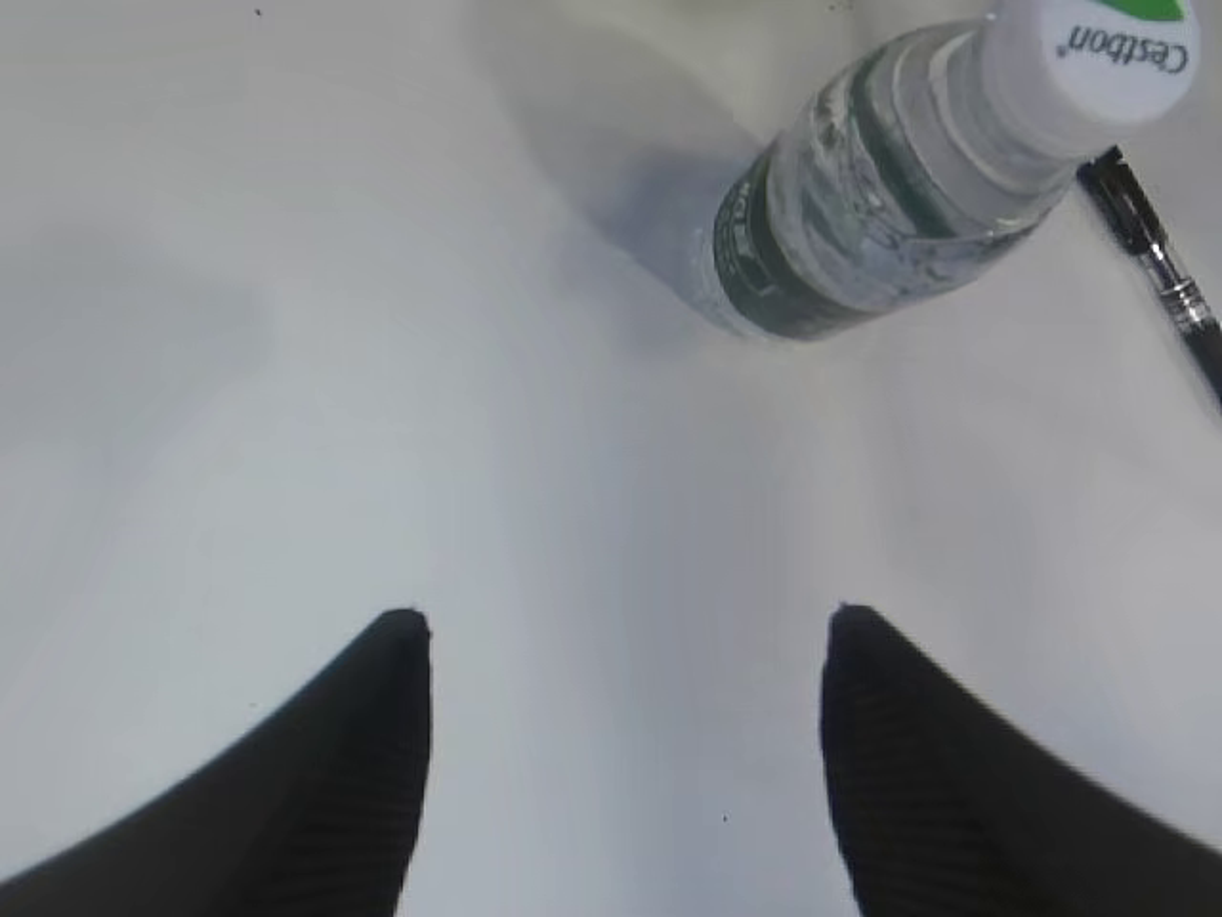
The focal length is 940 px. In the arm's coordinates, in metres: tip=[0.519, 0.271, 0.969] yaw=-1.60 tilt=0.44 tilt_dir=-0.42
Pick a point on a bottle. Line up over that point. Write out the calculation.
Bottle: at (898, 172)
Going straight down, the gripper lands at: (519, 545)
Gap right in the image ≈ 0.066 m
Gap up in the image ≈ 0.087 m
Image right, in the arm's axes = (cos(yaw), sin(yaw)) = (cos(-1.60), sin(-1.60)) = (-0.029, -1.000)
Image up, in the arm's axes = (-sin(yaw), cos(yaw)) = (1.000, -0.029)
Move = gap right * image right + gap up * image up = 0.066 * (-0.029, -1.000) + 0.087 * (1.000, -0.029) = (0.085, -0.069) m
Target = tip + move = (0.519, 0.271) + (0.085, -0.069) = (0.604, 0.202) m
Distance to move = sqrt(0.085^2 + (-0.069)^2) = 0.109 m
Lined up to begin with (within 0.02 m)? 0.109 >= 0.02, so no
